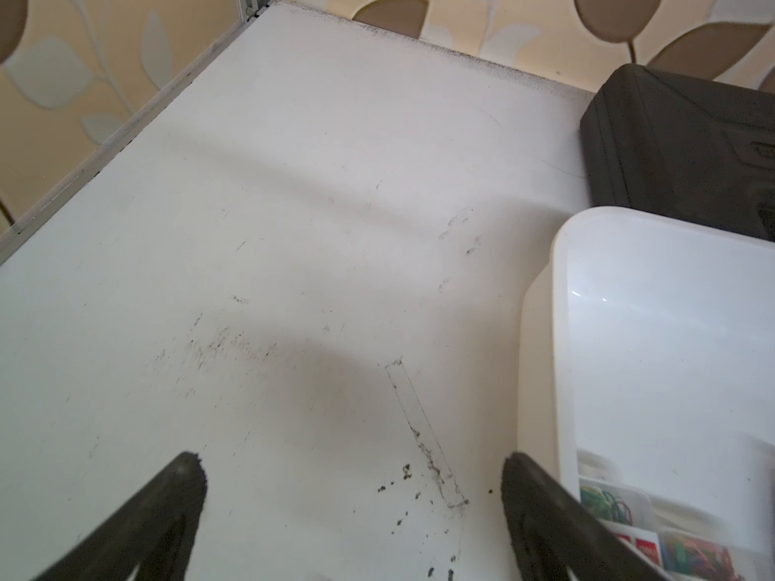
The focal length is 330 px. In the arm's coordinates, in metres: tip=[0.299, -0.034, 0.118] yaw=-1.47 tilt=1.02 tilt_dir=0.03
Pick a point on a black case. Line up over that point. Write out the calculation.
Black case: at (702, 152)
Going straight down, the gripper lands at: (332, 484)
Gap right in the image ≈ 0.266 m
Gap up in the image ≈ 0.200 m
Image right, in the arm's axes = (cos(yaw), sin(yaw)) = (cos(-1.47), sin(-1.47)) = (0.101, -0.995)
Image up, in the arm's axes = (-sin(yaw), cos(yaw)) = (0.995, 0.101)
Move = gap right · image right + gap up · image up = 0.266 · (0.101, -0.995) + 0.200 · (0.995, 0.101) = (0.226, -0.244) m
Goal = tip + move = (0.299, -0.034) + (0.226, -0.244) = (0.525, -0.278) m
Length of the move = √(0.226² + (-0.244)²) = 0.333 m
Lined up already (within 0.02 m)? 0.333 ≥ 0.02, so no
